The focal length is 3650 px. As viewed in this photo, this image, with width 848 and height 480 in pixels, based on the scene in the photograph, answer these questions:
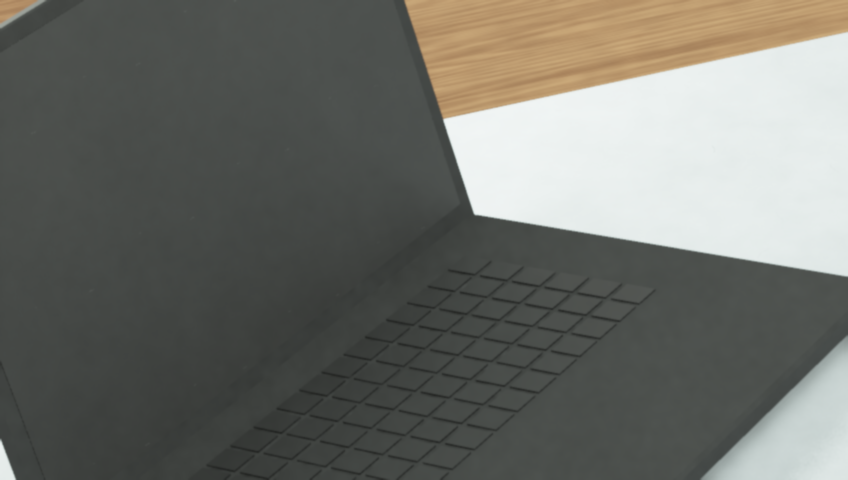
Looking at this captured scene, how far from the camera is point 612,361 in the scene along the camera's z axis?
68.03 inches

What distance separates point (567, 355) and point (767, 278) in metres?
0.116

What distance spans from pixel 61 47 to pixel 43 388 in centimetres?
15.5

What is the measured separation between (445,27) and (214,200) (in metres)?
2.845

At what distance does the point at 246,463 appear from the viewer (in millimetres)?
1682

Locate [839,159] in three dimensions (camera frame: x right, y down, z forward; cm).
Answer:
(21.9, -4.2, 192.6)

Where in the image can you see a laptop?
[335, 273]

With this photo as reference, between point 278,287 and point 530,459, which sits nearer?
point 530,459

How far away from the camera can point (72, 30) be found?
1.663m

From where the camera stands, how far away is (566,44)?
4469 mm

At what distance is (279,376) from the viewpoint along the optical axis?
175.5cm

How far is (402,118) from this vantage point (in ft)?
6.072

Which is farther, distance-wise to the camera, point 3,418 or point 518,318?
point 518,318

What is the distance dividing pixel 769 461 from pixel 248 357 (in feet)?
0.862

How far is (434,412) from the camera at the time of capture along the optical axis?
170.4cm

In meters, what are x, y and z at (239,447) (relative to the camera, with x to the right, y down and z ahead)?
(-0.086, 0.096, 1.694)

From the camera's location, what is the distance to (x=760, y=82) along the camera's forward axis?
2.028 m

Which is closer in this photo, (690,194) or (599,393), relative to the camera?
(599,393)
